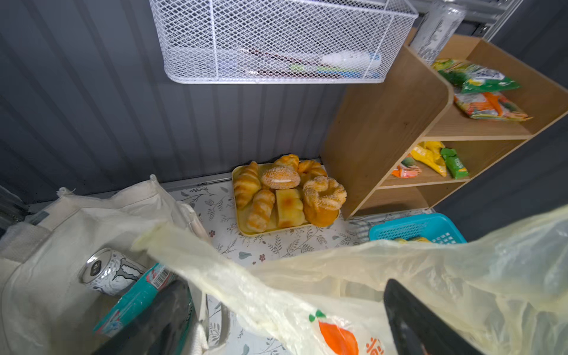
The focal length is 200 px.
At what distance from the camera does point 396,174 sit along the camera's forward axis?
1.611 feet

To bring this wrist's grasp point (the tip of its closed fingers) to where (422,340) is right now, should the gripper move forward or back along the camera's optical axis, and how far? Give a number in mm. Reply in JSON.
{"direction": "back", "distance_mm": 25}

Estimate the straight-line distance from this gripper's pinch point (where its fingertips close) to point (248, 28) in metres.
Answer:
0.29

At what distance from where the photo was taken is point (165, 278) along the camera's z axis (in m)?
0.36

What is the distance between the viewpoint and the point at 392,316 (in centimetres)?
8.7

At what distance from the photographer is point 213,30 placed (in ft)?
0.80

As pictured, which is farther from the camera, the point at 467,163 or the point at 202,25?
the point at 467,163

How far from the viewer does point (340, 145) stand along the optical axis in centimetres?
60.8

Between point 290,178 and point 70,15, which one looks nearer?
point 70,15

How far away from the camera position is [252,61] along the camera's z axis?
294mm

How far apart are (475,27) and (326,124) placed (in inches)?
17.49

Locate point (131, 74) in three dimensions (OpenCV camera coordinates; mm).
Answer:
(-281, -177, 366)

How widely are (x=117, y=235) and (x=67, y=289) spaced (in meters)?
0.09

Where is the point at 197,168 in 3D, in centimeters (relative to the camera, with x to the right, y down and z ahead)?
(-26.3, -2.5, 60.2)

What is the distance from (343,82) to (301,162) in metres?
0.34

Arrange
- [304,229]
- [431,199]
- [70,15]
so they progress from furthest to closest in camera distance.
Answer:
[431,199] → [304,229] → [70,15]

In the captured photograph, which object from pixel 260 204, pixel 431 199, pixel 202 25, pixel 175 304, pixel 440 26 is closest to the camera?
pixel 175 304

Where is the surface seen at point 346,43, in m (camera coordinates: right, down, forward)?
(0.100, -0.201, 0.320)

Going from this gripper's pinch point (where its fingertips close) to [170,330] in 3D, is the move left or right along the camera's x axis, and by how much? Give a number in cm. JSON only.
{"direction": "left", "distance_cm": 4.6}

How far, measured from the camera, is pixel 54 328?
0.26 m

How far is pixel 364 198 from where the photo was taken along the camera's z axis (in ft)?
1.66

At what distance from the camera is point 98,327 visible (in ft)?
0.95

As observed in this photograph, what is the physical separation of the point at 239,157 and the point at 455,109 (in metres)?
0.56

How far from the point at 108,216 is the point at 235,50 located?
0.30 metres

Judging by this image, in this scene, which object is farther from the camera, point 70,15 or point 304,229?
point 304,229

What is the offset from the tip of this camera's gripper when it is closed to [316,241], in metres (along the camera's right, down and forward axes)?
(0.089, 0.114, 0.459)

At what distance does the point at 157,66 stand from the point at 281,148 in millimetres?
380
